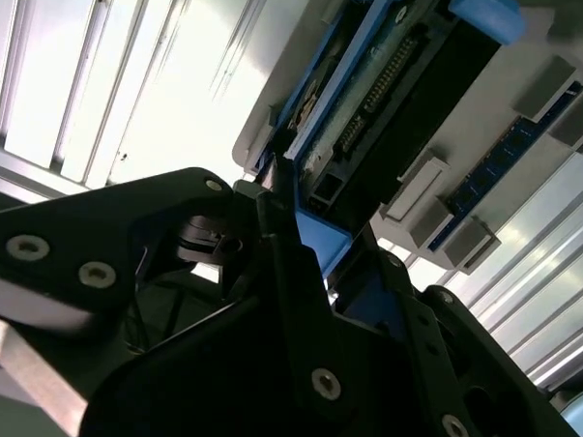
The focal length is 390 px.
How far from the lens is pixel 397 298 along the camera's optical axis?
100 mm

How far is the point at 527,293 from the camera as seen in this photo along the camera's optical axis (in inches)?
13.70

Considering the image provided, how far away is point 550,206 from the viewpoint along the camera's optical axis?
30.3 centimetres

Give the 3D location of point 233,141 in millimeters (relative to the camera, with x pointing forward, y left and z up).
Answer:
(272, 41, 55)

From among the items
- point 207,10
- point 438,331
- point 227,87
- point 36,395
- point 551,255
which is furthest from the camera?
point 551,255

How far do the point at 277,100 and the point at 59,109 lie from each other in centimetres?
15.0

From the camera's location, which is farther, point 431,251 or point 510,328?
point 510,328

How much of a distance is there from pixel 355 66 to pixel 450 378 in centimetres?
10.1

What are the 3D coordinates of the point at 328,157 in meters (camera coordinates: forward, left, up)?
(0.123, -0.012, 0.020)

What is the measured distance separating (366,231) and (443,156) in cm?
16.0

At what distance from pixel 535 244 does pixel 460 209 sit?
10.4 centimetres

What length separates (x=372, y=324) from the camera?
0.105m

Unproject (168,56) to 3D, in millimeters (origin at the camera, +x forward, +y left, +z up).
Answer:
(243, 79, 104)

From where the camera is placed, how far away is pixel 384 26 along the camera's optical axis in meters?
0.123

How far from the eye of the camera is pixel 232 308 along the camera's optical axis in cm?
8.0

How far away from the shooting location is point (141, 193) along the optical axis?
3.56 inches

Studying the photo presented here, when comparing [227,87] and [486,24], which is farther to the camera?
[227,87]

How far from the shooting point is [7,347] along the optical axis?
6.1 centimetres

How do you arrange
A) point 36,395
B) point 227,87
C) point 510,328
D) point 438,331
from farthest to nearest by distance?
point 510,328, point 227,87, point 438,331, point 36,395

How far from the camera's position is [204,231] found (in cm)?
10.6

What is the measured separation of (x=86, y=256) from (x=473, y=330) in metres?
0.098

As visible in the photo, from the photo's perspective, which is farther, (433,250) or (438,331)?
(433,250)
